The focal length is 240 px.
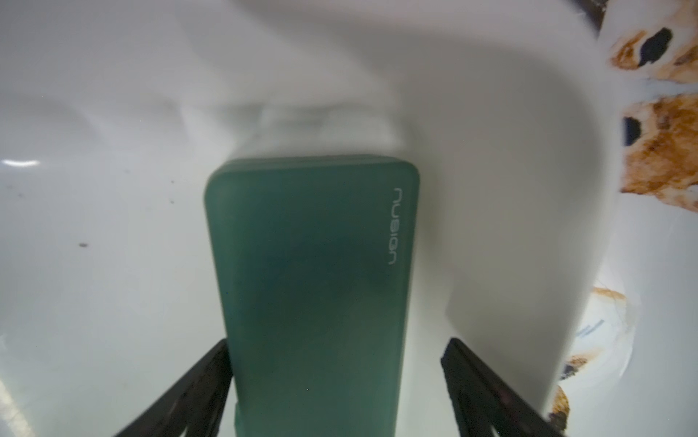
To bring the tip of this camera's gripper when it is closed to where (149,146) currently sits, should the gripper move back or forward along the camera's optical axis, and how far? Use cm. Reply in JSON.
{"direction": "back", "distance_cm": 2.0}

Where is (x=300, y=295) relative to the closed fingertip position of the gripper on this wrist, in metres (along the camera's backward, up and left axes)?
(0.014, 0.025, 0.014)

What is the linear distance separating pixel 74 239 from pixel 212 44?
0.070m

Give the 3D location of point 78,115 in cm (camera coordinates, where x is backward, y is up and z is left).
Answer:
(-6.7, 2.5, 7.2)

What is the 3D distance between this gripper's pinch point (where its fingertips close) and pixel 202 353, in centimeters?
5.8

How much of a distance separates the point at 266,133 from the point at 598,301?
27.0 centimetres

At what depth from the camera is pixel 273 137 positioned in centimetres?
8.7

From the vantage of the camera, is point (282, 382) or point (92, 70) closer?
point (92, 70)

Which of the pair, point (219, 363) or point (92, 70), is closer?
point (92, 70)

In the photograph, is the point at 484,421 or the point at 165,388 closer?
the point at 484,421

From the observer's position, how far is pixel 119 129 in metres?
0.071

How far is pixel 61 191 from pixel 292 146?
0.069 metres

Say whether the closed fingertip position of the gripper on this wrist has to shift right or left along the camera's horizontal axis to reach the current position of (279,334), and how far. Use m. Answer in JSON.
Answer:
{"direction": "left", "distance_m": 0.021}

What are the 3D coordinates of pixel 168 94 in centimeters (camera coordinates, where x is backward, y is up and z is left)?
(-7.3, 3.3, 5.2)

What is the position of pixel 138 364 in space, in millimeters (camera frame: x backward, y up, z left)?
(-93, -54, 77)

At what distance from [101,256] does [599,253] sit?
298 millimetres

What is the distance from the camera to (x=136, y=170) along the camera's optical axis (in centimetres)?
7.6

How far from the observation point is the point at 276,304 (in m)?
0.080

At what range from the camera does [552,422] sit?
0.769 feet

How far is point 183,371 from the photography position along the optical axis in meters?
0.101

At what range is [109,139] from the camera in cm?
7.1

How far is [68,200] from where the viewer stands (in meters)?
0.072

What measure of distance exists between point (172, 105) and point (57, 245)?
5.3cm

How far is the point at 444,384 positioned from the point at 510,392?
9.3cm

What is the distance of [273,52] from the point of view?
7.9 cm
